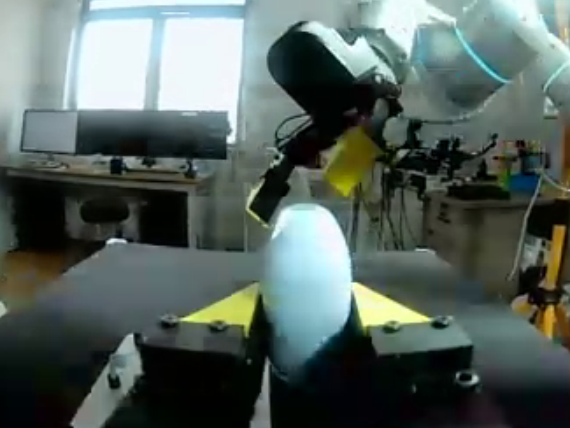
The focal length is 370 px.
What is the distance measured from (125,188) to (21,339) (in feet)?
6.891

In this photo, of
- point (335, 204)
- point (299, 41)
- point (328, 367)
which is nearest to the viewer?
point (328, 367)

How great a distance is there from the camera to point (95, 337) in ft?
1.220

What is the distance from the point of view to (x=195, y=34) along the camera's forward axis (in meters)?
2.678

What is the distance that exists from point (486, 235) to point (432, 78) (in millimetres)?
1267

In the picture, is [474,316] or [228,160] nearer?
[474,316]

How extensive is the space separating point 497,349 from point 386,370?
377mm

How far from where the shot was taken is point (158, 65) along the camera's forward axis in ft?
8.909

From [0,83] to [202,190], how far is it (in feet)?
6.111

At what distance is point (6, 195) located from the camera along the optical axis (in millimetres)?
2282

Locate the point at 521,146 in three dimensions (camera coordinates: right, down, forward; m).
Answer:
(1.595, -0.396, 2.093)

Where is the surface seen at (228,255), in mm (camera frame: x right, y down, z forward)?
(-112, 84, 733)

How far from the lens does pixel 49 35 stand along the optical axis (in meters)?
2.489

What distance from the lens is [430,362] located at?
0.074 metres

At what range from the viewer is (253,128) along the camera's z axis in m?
2.754

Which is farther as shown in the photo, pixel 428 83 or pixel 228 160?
pixel 228 160

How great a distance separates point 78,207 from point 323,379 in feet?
9.825

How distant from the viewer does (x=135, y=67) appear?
2.708m

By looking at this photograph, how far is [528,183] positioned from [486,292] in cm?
148.7

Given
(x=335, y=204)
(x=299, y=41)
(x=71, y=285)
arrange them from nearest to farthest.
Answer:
(x=299, y=41)
(x=71, y=285)
(x=335, y=204)

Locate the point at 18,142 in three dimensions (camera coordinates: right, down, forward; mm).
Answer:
(-2171, -462, 2387)

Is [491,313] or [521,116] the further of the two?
[521,116]

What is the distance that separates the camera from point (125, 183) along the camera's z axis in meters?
2.064
